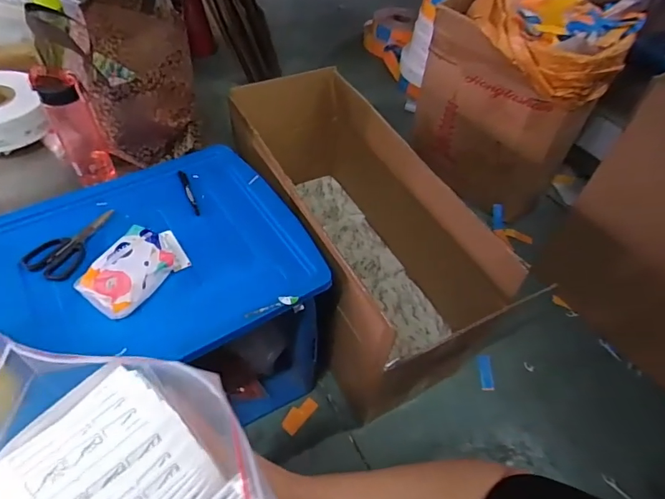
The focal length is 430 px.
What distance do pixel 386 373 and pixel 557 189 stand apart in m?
1.40

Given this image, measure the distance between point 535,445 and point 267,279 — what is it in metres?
0.80

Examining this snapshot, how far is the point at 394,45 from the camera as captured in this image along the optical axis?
7.446ft

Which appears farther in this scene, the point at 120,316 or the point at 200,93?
the point at 200,93

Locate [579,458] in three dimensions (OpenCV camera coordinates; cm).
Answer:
(59.7, 50.3, 103.0)

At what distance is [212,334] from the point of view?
2.112 ft

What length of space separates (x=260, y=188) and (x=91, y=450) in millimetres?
663

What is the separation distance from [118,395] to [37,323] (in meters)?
0.49

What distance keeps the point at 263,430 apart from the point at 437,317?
51.1 centimetres

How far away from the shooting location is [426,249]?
1108 mm

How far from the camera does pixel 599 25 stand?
1232 mm

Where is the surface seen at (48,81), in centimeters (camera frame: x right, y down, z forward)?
(-48.5, -28.7, 72.9)

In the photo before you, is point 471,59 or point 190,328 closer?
point 190,328

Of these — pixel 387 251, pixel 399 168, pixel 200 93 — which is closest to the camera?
pixel 399 168

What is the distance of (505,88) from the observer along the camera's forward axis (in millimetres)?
1290

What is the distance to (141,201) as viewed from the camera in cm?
82.5

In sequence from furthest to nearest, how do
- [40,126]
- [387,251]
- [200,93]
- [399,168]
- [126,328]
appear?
[200,93] → [387,251] → [399,168] → [40,126] → [126,328]

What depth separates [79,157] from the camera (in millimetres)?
877

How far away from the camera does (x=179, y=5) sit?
195.3 cm

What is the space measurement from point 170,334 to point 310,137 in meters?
0.89

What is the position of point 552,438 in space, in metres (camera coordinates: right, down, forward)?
(0.544, 0.466, 1.054)

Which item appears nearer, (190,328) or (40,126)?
(190,328)

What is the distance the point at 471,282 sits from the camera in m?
0.94
